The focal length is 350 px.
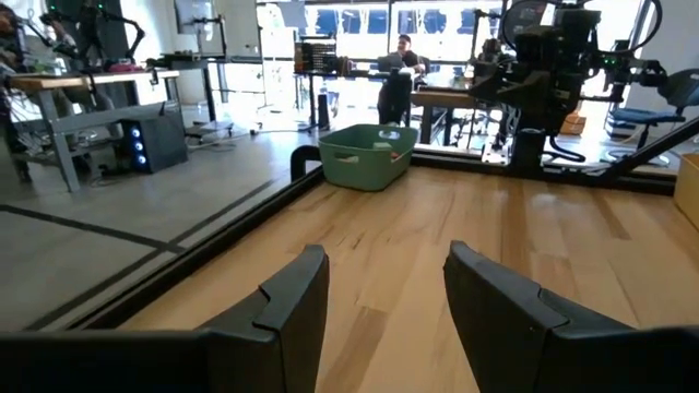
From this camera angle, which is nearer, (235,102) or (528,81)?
(528,81)

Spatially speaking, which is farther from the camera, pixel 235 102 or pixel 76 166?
pixel 235 102

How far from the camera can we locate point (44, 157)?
93.55 inches

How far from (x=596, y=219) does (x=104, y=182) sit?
2964mm

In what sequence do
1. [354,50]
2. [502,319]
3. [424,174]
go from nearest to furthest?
[502,319], [424,174], [354,50]

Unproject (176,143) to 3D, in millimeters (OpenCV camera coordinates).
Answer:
(-1487, -477, 2972)

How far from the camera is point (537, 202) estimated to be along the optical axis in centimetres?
53.5

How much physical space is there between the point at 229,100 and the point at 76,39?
5.878 feet

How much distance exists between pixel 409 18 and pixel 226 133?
2196 mm

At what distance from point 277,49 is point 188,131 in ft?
4.157

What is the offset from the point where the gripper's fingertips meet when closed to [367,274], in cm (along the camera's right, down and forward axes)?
(0.5, 5.7, 25.0)

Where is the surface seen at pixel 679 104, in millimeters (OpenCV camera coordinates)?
(2324, -680, 2486)

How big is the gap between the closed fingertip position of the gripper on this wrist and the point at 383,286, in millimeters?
241

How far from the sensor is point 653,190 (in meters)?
0.602

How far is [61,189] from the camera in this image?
2.415 metres

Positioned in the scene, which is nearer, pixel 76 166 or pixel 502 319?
pixel 502 319

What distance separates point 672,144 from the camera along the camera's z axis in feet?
1.967

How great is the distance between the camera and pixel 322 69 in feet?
10.923

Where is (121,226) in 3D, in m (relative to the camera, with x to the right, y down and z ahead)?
(-1.277, 0.147, 1.941)

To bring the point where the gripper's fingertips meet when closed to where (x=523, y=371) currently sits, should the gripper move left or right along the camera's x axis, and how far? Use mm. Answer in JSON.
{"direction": "right", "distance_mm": 22}

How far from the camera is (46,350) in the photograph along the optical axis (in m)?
0.036

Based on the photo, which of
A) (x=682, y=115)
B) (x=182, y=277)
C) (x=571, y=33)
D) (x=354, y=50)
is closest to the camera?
(x=182, y=277)

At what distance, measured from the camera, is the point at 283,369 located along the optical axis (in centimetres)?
6.1

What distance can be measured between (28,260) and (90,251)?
0.241 m

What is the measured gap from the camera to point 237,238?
1.438ft

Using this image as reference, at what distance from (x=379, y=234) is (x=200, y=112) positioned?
4.076m

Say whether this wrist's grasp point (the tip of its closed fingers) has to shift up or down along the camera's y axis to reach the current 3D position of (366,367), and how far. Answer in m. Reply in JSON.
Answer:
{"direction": "down", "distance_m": 0.103}
